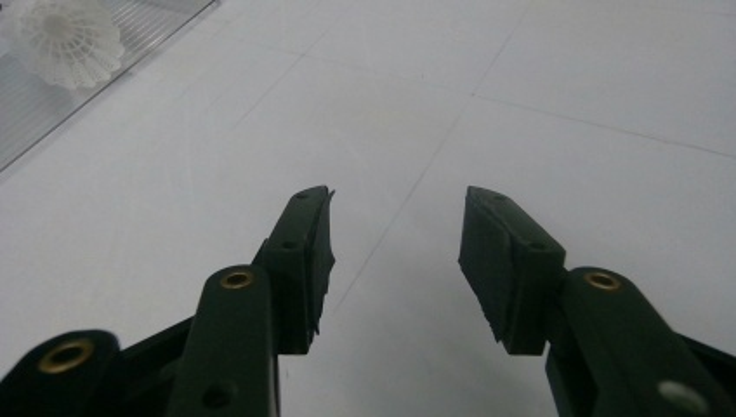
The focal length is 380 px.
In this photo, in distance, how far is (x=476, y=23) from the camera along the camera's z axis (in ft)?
0.79

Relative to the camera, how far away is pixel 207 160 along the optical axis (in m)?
0.21

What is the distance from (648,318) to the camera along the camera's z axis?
59 mm

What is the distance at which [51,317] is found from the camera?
0.575 ft

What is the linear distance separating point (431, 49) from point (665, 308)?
18.0 centimetres

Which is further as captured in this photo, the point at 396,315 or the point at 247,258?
the point at 247,258

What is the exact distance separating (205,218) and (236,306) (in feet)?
0.46

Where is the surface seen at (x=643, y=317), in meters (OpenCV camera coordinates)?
(0.043, 0.017, 0.059)

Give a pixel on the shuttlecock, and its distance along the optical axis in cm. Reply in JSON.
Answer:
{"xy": [63, 39], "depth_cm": 27.2}

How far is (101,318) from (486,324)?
0.549ft

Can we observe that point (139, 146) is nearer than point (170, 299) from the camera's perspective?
No

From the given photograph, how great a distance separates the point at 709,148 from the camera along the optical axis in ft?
0.53

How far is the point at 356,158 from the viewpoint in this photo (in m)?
0.19

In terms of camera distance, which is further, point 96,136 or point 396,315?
point 96,136

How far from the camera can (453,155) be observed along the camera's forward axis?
0.604 feet

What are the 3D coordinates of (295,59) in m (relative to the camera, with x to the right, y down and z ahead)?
(-0.048, -0.100, 0.254)

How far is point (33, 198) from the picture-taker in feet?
0.74

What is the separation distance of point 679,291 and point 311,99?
0.20 m
